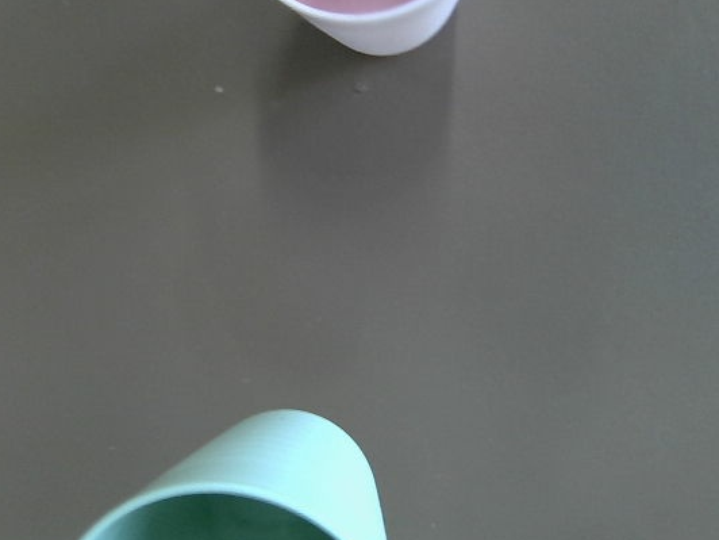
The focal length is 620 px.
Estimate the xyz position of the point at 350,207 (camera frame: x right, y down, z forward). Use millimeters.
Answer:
(-4, -27, 274)

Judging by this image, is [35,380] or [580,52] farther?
[35,380]

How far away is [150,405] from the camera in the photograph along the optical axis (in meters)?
0.299

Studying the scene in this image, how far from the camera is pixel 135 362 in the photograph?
0.298 meters

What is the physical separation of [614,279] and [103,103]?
0.241 meters

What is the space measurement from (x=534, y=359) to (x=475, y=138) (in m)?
0.096

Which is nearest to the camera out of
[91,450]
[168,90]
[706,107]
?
[706,107]

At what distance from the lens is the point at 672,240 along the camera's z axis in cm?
25.4

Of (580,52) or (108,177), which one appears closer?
(580,52)

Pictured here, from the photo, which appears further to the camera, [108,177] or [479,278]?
[108,177]

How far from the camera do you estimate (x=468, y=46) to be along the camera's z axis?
259 millimetres

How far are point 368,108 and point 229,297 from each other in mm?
106

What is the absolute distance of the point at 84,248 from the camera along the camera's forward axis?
0.297 meters

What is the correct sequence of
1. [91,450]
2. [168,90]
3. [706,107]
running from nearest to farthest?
[706,107]
[168,90]
[91,450]

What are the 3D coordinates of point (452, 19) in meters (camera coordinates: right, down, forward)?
(0.038, -0.104, 0.259)

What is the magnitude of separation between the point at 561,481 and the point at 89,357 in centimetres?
22.4

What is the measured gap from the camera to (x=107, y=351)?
0.300m

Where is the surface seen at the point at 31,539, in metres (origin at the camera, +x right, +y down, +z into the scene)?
(-0.167, 0.137, 0.315)

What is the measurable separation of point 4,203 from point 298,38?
167 mm

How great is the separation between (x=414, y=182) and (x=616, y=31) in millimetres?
99

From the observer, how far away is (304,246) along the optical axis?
0.914ft

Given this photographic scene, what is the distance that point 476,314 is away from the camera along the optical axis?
26.9 centimetres

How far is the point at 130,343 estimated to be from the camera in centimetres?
29.8
